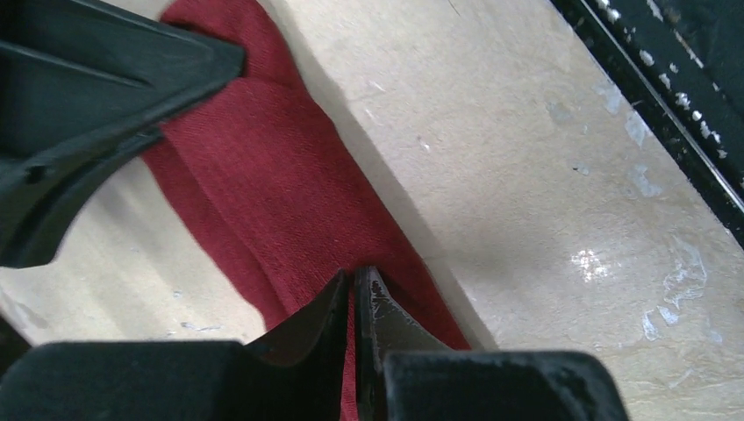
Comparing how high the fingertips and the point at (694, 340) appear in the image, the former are higher.
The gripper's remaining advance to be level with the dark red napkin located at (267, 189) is 0.034 m.
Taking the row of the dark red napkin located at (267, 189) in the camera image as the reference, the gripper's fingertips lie below it.
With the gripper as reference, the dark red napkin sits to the left.
